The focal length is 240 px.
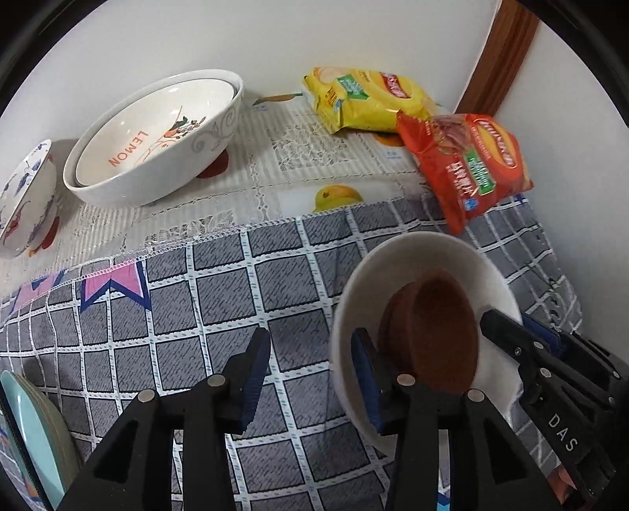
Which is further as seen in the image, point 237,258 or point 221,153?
point 221,153

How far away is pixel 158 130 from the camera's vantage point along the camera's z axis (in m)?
0.209

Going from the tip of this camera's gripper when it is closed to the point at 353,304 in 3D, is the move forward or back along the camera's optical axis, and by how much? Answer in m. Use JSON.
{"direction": "back", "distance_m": 0.024}

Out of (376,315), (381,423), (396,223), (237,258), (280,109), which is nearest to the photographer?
(381,423)

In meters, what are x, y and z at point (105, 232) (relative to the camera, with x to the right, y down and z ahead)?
(-0.199, -0.039, 0.171)

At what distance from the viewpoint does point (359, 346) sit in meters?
0.096

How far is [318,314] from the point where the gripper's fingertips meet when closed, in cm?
2.7

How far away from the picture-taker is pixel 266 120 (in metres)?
0.240

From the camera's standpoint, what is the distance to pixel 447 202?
6.72 inches

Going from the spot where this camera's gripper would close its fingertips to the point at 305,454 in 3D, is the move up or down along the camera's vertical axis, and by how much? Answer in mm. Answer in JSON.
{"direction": "down", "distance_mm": 78}

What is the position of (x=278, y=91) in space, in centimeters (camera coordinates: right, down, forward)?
(-4.5, -25.3, 26.5)

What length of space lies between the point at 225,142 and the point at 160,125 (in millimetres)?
134

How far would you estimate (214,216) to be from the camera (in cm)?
17.3

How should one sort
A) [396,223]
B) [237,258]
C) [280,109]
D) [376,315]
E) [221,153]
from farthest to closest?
1. [280,109]
2. [221,153]
3. [396,223]
4. [237,258]
5. [376,315]

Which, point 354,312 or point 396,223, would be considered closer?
point 354,312

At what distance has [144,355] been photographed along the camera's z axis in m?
0.134

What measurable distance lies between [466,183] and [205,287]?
0.219 m

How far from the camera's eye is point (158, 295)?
15.0 cm

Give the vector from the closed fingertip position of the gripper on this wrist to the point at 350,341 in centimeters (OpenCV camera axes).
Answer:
(1.8, -0.5, -2.7)

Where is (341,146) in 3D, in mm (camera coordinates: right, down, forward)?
(32, -132, 226)

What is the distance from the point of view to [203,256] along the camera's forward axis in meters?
0.161

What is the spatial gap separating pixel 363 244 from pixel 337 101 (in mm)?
149

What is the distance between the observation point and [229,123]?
156mm

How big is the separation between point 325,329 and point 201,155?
15.4 centimetres

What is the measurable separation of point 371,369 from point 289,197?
0.478ft

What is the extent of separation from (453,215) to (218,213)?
7.41 inches

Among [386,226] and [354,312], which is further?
[386,226]
